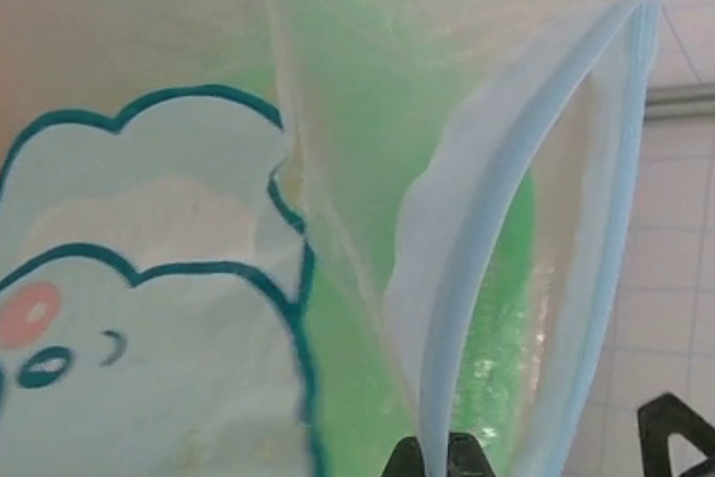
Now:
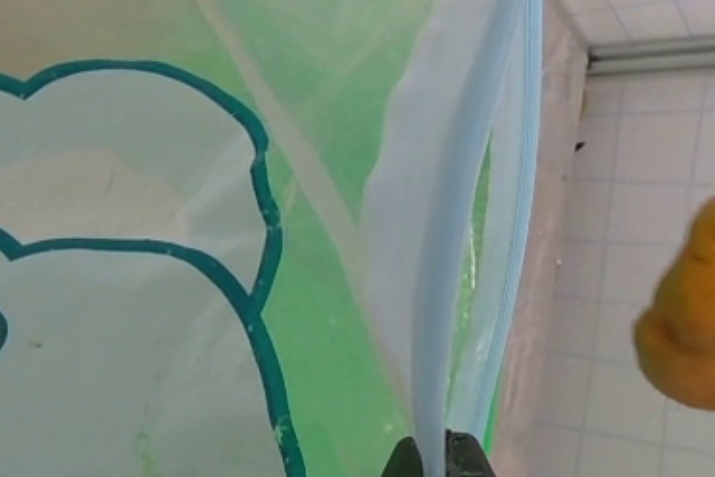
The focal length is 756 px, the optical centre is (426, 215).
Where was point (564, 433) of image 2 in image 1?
out of view
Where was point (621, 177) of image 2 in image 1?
[633, 224]
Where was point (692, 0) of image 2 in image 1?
[700, 50]
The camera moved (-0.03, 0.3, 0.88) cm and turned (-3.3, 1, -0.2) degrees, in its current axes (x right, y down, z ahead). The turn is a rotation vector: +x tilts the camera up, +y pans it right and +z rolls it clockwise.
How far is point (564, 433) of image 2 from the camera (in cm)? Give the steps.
Match in image 1: out of view, so can't triangulate
Depth: about 84.1 cm
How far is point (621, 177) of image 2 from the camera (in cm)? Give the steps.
Match in image 1: (633, 224)
Lens distortion: small
Corrected for the turn = (633, 224) rotated by (3.3, -1, 0.2) degrees = (619, 181)
Disparity in y = 181 - 177 = 4 px, too small to triangulate
Depth: about 90.1 cm
